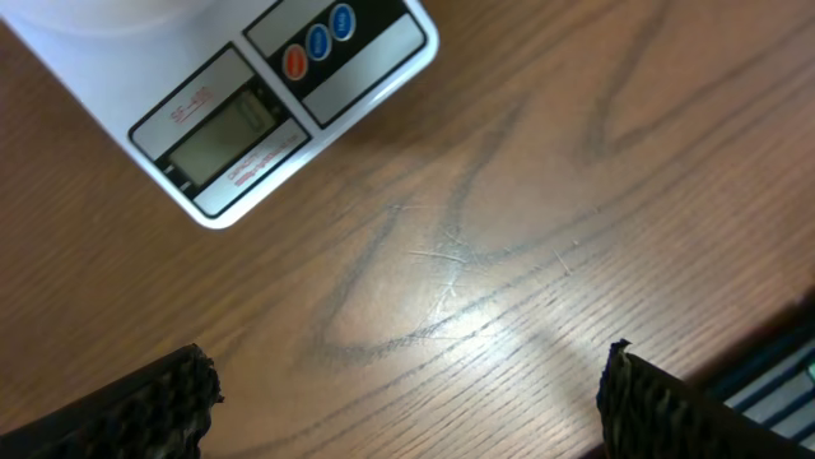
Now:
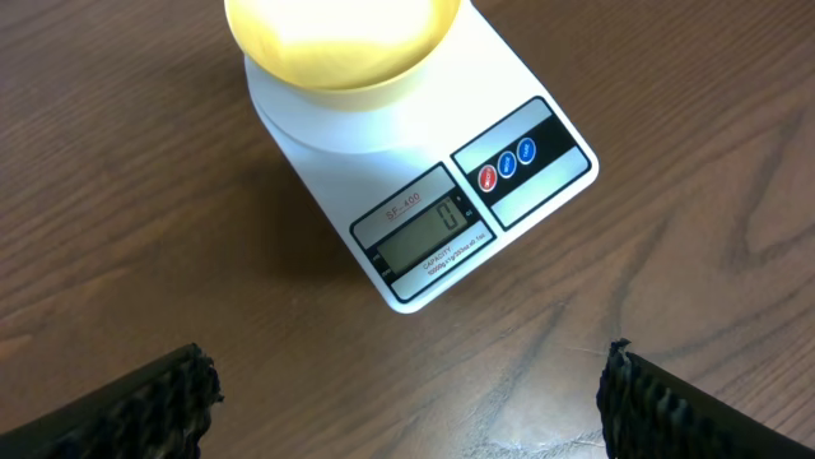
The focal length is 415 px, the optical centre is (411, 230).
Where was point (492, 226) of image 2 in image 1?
[305, 124]
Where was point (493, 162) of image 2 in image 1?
[300, 40]
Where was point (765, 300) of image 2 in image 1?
[611, 192]
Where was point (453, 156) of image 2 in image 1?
[247, 33]
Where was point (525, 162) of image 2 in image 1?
[341, 39]
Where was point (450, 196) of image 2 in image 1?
[250, 89]
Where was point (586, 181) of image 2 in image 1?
[422, 61]
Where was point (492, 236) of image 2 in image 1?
[306, 136]
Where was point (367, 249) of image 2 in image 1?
[156, 159]
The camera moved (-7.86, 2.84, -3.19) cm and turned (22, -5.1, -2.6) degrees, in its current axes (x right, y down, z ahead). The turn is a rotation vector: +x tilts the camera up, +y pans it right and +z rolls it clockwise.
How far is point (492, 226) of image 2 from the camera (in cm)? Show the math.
Match in image 1: (305, 124)
Lens distortion: small
With the camera's turn undone = (305, 124) rotated by (-22, 5.1, 2.6) degrees = (347, 283)
Parallax in x = 347 - 492 = -145 px
Pixels from centre = 347 - 411 = -64 px
Depth = (focal length * move right - pixels from centre * move ahead) / parallax = (415 * (-7.86) - (-64) * (-3.19)) / (-145) = (-3261.9 - 204.16) / (-145) = -3466.06 / (-145) = 23.9 cm
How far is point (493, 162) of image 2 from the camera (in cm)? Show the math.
Match in image 1: (300, 40)
Lens distortion: small
With the camera's turn undone = (300, 40) rotated by (-22, 5.1, 2.6) degrees = (352, 209)
Parallax in x = 352 - 493 = -141 px
Pixels from centre = 352 - 411 = -59 px
Depth = (focal length * move right - pixels from centre * move ahead) / parallax = (415 * (-7.86) - (-59) * (-3.19)) / (-141) = (-3261.9 - 188.21) / (-141) = -3450.11 / (-141) = 24.5 cm
